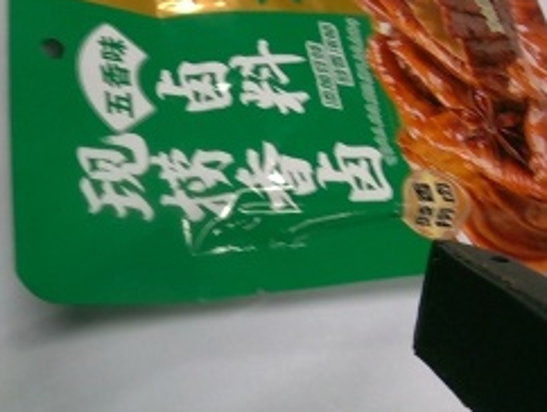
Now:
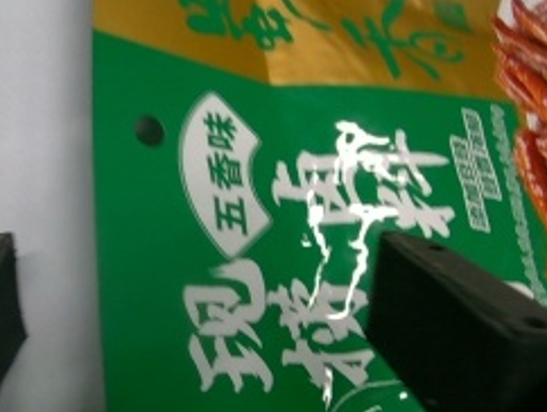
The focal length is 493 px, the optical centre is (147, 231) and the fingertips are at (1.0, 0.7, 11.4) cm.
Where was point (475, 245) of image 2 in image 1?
[328, 119]
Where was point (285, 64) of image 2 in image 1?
[171, 2]
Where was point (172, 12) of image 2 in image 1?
out of view
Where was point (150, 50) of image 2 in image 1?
out of view
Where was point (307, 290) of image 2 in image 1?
[185, 157]
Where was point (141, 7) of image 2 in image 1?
out of view
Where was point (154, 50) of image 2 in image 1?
out of view
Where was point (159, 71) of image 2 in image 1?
[61, 9]
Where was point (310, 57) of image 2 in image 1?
out of view
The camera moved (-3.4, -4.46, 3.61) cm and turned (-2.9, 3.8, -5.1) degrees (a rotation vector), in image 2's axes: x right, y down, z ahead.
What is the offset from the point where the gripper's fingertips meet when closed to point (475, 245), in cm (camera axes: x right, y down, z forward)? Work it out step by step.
Same point in image 1: (328, 119)
Lens distortion: small
Corrected for the turn = (328, 119) rotated by (2.9, -3.8, 5.1) degrees = (304, 110)
Disparity in x = 304 - 475 = -171 px
Pixels from centre = 304 - 147 = 157 px
Depth = (focal length * move right - pixels from centre * move ahead) / disparity = (493 * (-3.4) - 157 * 3.61) / (-171) = (-1676.2 - 566.77) / (-171) = -2242.97 / (-171) = 13.1 cm
Right of the camera = (x - centre x) * depth / focal length = (475 - 147) * 13.1 / 493 = 8.7 cm
Down from the camera = (y - centre y) * depth / focal length = (245 - 231) * 13.1 / 493 = 0.4 cm
Offset = (right, down, depth) - fingertips = (8.7, 0.4, 13.1) - (1.0, 0.7, 11.4) = (7.7, -0.3, 1.7) cm
Is that point where the fingertips would close? no
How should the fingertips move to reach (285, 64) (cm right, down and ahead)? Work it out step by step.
Same point in image 1: (171, 2)
Lens distortion: small
Corrected for the turn = (171, 2) rotated by (2.9, -3.8, 5.1) degrees = (160, -27)
Disparity in x = 160 - 285 = -125 px
Pixels from centre = 160 - 147 = 13 px
Depth = (focal length * move right - pixels from centre * move ahead) / disparity = (493 * (-3.4) - 13 * 3.61) / (-125) = (-1676.2 - 46.93) / (-125) = -1723.13 / (-125) = 13.8 cm
Right of the camera = (x - centre x) * depth / focal length = (285 - 147) * 13.8 / 493 = 3.9 cm
Down from the camera = (y - centre y) * depth / focal length = (64 - 231) * 13.8 / 493 = -4.7 cm
Offset = (right, down, depth) - fingertips = (3.9, -4.7, 13.8) - (1.0, 0.7, 11.4) = (2.9, -5.4, 2.4) cm
Is that point where the fingertips would close? no
